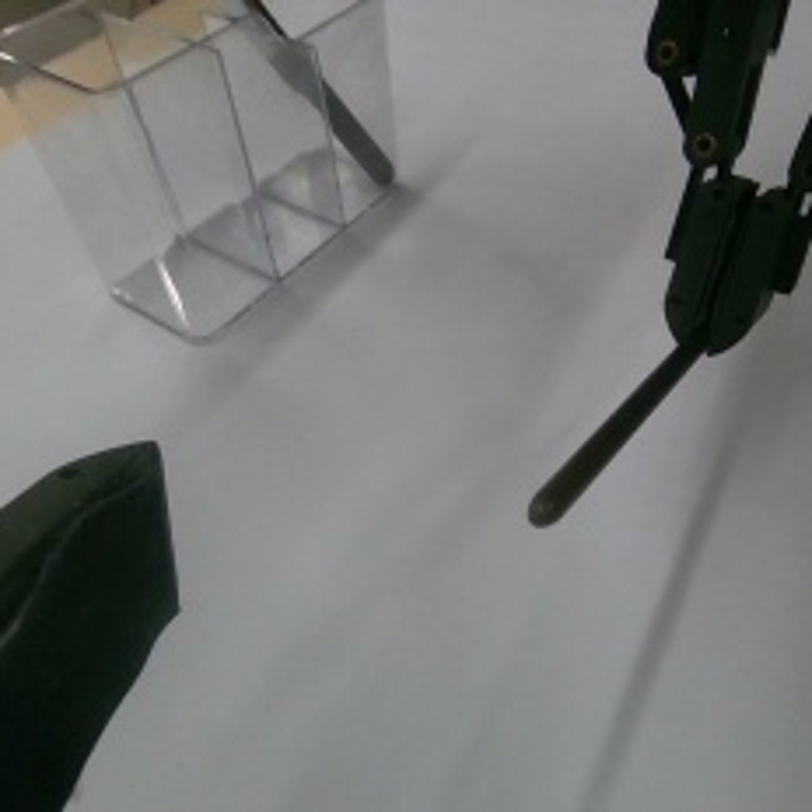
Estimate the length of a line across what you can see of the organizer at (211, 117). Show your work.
True size ≈ 13.0 cm
Edge pixels: (67, 205), (382, 44)
Apparent size = √((382 − 67)² + (205 − 44)²) = 354 px
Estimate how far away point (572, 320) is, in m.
0.287
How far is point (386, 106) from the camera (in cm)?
31.1
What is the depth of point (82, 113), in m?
0.215
